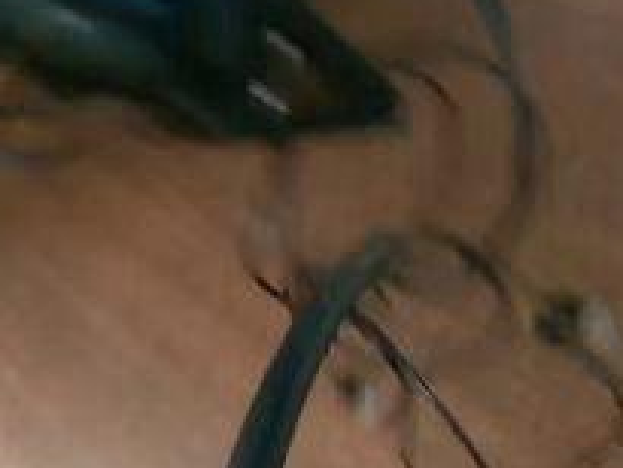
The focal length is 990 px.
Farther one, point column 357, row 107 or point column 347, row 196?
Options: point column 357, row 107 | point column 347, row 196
point column 347, row 196
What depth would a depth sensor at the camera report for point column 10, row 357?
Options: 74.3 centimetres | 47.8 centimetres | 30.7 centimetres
74.3 centimetres
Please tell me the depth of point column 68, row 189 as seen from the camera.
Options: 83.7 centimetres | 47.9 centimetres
83.7 centimetres
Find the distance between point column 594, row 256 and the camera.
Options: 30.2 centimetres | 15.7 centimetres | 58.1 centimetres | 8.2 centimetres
58.1 centimetres
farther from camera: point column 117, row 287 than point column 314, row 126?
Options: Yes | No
Yes
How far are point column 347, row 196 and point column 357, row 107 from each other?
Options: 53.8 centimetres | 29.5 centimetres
29.5 centimetres
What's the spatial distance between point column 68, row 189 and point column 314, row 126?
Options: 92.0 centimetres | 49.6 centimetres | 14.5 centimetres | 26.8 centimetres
49.6 centimetres
